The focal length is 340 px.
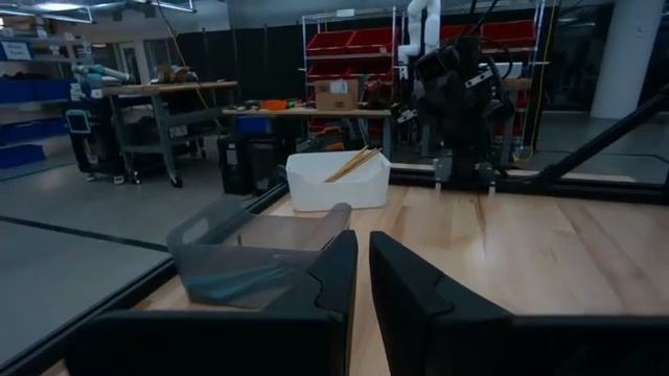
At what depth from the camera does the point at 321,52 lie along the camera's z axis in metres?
4.05

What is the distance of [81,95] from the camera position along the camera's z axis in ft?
11.14

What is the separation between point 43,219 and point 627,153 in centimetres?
585.5

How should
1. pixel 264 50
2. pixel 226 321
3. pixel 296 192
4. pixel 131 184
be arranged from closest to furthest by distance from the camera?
pixel 226 321, pixel 296 192, pixel 131 184, pixel 264 50

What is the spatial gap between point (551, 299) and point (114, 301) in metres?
0.48

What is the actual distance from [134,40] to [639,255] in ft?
18.99

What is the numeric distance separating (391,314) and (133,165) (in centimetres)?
408.1

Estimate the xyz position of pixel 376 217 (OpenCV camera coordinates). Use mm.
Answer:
(71, 47, 601)

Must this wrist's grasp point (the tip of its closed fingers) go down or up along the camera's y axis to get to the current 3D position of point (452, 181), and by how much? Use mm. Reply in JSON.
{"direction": "up", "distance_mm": 40}

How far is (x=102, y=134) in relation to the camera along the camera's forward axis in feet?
11.22

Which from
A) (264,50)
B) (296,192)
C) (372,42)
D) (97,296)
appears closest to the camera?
(296,192)

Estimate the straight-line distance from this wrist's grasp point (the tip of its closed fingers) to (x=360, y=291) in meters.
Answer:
0.31

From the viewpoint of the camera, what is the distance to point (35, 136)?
4.38m

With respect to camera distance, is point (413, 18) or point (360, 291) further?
point (413, 18)

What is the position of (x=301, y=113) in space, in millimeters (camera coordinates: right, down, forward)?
(-297, -660, 2871)

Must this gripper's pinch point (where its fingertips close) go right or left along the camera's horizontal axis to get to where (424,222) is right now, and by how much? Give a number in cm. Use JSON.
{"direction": "right", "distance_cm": 13.9}

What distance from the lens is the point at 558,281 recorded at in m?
0.40

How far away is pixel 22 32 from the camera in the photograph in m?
4.34

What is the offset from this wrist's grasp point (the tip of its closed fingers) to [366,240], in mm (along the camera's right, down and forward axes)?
(36, 57, 412)

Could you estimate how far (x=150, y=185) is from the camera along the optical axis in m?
3.47

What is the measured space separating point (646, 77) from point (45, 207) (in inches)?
274.54

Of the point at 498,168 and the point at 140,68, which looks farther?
the point at 140,68

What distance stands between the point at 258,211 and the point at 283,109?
103.20 inches

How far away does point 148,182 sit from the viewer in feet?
11.76

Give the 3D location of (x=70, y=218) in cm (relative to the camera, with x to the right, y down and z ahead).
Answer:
(-216.1, 22.5, 271.9)

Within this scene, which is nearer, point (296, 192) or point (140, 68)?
point (296, 192)

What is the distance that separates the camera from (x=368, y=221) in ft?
1.91
